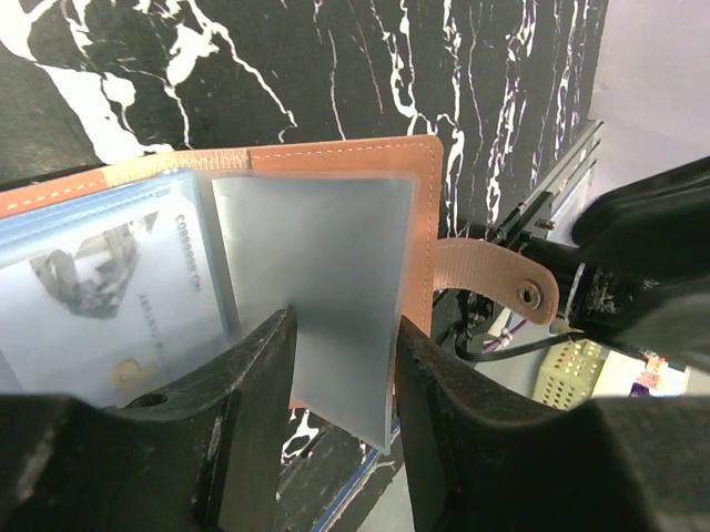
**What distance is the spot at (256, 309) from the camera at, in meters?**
0.153 m.

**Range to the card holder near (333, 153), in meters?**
0.133 m.

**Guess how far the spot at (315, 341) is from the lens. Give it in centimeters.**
14.8 cm.

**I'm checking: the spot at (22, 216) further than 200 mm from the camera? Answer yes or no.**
No.

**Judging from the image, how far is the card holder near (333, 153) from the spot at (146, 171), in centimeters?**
5.4 cm.

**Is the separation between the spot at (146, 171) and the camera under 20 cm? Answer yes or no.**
Yes.

